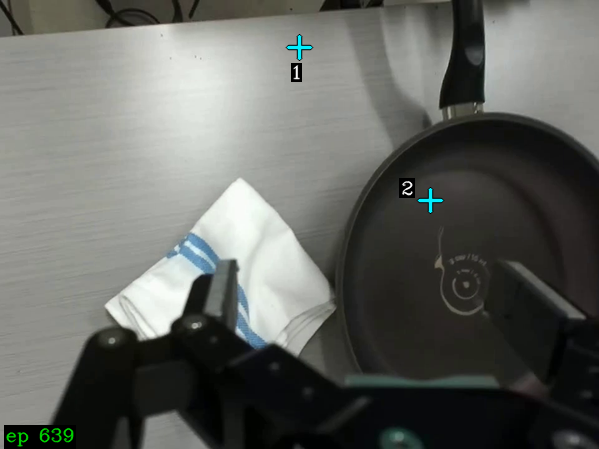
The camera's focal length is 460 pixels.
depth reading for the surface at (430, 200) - 449 millimetres
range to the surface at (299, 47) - 449 millimetres
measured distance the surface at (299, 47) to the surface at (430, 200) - 196 millimetres
